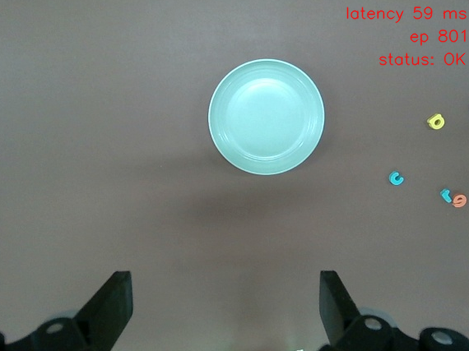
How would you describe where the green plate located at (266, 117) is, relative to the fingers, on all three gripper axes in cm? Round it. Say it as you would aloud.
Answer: right by four centimetres, up by ten centimetres, forward by forty-one centimetres
